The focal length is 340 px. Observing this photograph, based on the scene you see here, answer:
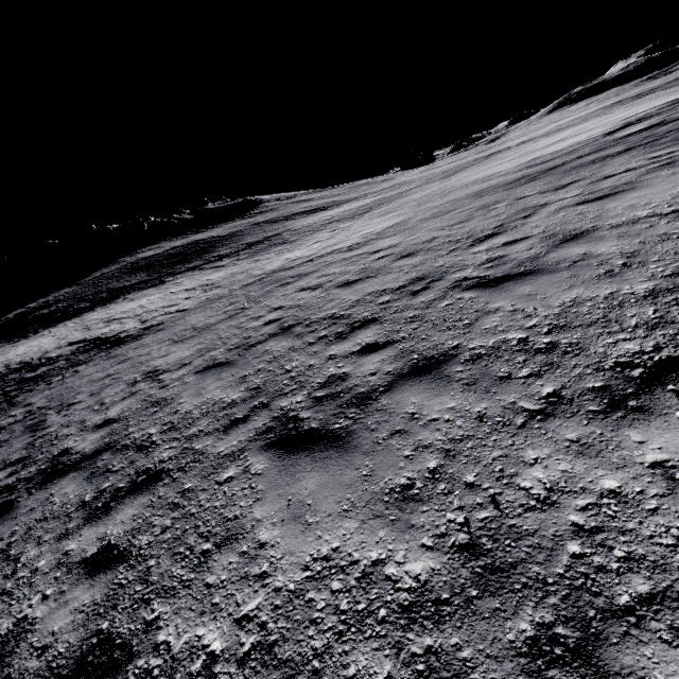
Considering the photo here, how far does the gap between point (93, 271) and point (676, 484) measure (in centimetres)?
6173

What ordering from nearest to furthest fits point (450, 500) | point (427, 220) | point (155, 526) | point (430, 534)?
point (430, 534) → point (450, 500) → point (155, 526) → point (427, 220)

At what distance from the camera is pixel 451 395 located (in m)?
3.65

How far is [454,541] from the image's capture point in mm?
2363

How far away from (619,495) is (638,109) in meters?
29.0

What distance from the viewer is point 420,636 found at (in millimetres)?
1985

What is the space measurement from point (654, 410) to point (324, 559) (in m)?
2.79

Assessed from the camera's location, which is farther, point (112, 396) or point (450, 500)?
point (112, 396)

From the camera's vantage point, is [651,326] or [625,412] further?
[651,326]

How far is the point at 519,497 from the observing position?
2.45 metres

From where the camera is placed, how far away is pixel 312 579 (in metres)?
2.52

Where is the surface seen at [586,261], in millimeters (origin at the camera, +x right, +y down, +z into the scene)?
(3701, -1170, 5094)

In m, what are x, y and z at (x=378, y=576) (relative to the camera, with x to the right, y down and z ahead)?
(0.27, 1.65, 2.37)

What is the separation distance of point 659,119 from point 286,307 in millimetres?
16900

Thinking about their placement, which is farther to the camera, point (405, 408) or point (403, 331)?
point (403, 331)

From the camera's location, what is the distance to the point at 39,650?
2969mm

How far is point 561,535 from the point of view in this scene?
214cm

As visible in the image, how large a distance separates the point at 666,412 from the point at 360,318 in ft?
15.1

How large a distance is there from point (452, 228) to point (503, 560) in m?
9.72

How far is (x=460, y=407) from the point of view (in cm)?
345

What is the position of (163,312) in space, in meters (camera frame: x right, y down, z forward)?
(-9.45, -1.46, 18.27)

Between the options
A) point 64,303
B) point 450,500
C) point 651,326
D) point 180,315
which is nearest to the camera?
point 450,500

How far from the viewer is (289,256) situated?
803 inches
